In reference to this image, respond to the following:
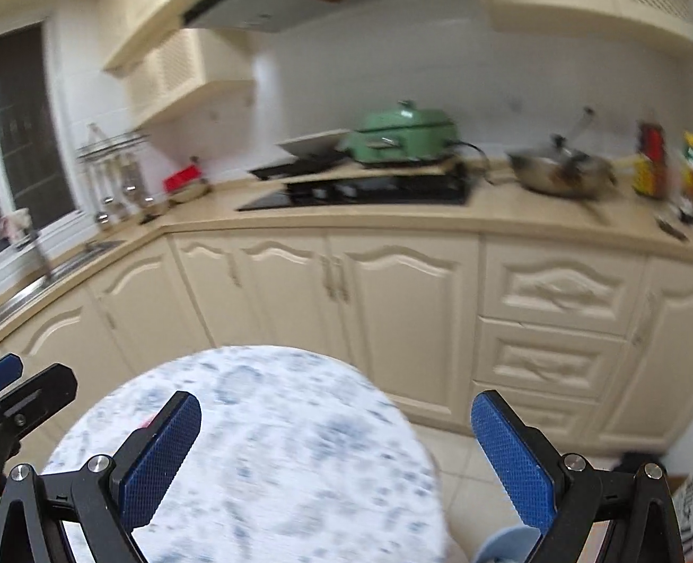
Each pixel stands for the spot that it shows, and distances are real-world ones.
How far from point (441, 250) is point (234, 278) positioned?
75.4cm

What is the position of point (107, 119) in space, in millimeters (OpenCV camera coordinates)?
(-1308, -934, 1297)

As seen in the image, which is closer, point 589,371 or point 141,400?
point 141,400

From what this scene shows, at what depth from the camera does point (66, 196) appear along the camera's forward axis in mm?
1235

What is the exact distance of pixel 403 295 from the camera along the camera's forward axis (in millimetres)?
834

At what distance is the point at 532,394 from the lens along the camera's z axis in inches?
30.69

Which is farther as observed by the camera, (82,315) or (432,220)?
(82,315)

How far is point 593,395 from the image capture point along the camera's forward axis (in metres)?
0.68

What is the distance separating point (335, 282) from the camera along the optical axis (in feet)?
3.02

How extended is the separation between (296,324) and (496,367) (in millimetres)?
657

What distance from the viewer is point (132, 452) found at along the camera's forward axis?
2.51 inches

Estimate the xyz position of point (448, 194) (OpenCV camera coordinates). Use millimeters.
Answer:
(268, -228, 810)

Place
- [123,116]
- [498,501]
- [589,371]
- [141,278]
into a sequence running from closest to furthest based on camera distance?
[589,371] < [498,501] < [141,278] < [123,116]

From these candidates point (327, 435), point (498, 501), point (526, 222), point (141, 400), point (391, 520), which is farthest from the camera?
point (498, 501)

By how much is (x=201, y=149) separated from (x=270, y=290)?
1.17 metres

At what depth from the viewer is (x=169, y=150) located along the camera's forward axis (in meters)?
1.68

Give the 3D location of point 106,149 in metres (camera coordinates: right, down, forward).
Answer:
(-1.297, -0.750, 1.330)

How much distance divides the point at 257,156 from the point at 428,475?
159.5 centimetres

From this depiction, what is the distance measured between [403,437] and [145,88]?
186.2cm

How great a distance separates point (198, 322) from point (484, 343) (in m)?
1.23

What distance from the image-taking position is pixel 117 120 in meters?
1.35

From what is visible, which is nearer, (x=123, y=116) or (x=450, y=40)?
(x=450, y=40)

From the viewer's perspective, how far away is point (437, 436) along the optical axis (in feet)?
3.42
